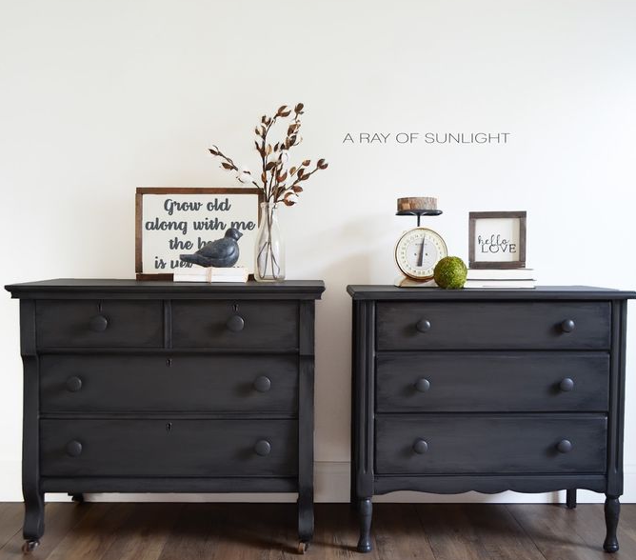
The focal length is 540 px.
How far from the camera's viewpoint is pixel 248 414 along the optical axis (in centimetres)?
181

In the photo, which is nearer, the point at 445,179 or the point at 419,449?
the point at 419,449

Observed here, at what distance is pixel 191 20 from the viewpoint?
220cm

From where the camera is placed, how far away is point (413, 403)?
1807mm

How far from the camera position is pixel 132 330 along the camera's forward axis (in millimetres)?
1783

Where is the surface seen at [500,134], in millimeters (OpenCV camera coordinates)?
(744, -592, 2223)

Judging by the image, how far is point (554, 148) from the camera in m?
2.23

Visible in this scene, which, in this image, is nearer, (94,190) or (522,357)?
(522,357)

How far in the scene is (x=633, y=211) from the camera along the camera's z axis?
7.35 ft

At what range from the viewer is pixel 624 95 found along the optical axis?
7.29ft

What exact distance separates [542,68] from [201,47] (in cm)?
139

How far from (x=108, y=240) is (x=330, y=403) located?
1.13m

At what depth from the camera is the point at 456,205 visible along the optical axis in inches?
87.7

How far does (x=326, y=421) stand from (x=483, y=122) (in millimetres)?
1384

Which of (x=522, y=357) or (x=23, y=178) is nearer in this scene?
(x=522, y=357)

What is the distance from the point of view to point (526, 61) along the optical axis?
7.27 feet

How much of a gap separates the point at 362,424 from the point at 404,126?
1200 mm

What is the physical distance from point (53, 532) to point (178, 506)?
0.45 m

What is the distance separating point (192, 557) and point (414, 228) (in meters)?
1.40

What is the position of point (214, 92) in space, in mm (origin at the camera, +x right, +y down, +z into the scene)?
(-420, -760, 2212)

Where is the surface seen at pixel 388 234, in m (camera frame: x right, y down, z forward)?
(0.29, -0.19, 2.24)
